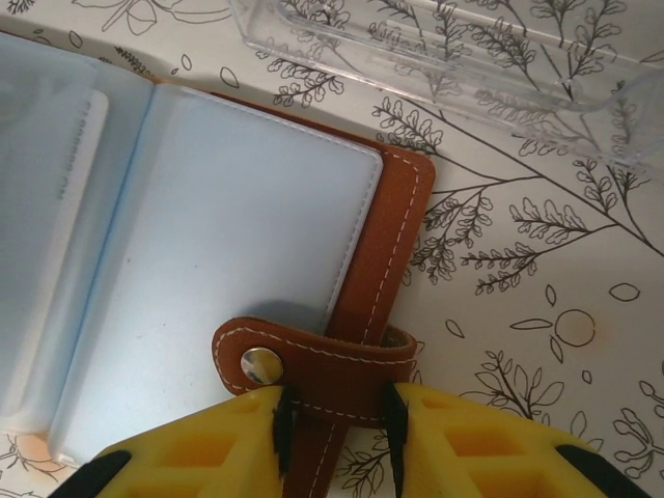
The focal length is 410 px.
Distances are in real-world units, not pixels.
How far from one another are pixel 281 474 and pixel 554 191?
0.090 m

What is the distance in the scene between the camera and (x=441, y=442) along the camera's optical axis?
0.213ft

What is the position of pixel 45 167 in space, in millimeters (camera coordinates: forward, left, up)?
(101, 73, 20)

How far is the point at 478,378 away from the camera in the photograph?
0.098 m

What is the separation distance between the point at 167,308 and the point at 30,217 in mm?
44

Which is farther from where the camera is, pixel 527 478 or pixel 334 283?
pixel 334 283

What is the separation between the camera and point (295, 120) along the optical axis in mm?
97

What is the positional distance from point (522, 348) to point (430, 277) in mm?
28

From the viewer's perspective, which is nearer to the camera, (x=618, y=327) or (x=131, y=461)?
(x=131, y=461)

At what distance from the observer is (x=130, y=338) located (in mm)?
98

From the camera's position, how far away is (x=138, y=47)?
0.111m

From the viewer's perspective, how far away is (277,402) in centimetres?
8.1

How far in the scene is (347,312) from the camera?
0.306ft

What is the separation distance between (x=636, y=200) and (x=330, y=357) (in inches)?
3.13

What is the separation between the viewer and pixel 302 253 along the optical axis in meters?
0.093

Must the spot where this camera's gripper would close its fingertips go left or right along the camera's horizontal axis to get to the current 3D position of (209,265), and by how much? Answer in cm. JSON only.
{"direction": "left", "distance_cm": 3.1}

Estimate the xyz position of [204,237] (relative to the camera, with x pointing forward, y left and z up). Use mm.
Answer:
(96, 31, 3)

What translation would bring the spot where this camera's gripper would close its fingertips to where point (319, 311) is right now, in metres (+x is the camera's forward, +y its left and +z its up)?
(0.000, 0.005, 0.021)

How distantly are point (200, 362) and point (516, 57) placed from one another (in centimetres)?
10.5

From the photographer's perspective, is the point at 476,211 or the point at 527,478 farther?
the point at 476,211

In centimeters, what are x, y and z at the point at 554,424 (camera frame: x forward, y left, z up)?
(9.6, -5.2, -4.2)

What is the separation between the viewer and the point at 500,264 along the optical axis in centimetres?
9.8

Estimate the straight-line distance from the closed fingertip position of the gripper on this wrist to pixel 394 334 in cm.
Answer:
2.1

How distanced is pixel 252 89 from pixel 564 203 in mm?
83

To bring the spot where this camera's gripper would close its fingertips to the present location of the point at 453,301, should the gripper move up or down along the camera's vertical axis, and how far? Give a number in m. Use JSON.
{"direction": "up", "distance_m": 0.023}
